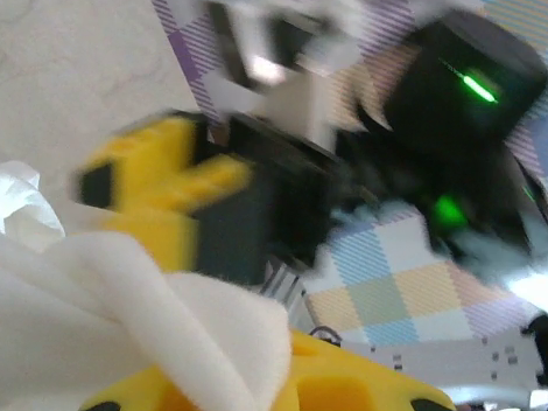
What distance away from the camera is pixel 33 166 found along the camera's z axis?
1.343 ft

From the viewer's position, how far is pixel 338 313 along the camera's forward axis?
2.791 ft

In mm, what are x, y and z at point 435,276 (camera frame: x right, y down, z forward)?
(267, 116, 772)

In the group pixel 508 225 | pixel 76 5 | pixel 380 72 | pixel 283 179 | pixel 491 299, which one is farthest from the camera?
pixel 491 299

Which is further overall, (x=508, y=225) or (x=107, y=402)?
(x=508, y=225)

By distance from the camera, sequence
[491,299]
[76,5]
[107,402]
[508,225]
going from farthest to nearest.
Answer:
[491,299] → [76,5] → [508,225] → [107,402]

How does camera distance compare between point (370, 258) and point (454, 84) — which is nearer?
point (454, 84)

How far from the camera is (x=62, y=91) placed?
46.5 centimetres

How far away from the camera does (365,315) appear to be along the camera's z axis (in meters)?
0.837

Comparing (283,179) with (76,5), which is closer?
(283,179)

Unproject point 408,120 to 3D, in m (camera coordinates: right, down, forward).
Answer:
(0.070, -0.044, 0.237)

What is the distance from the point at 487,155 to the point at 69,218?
362 millimetres

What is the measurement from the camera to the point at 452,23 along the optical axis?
213 millimetres

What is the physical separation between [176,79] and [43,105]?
26.6 centimetres

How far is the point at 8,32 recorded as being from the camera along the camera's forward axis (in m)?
0.424

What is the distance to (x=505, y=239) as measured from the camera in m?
0.257

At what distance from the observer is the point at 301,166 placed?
7.60 inches

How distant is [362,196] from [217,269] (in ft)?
0.322

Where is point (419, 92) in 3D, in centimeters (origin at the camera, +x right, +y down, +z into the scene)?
(7.2, -5.6, 22.7)

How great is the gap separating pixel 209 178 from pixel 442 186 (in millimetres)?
149

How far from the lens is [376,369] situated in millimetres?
74

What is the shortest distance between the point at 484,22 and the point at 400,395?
0.218m

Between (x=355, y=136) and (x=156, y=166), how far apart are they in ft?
0.354
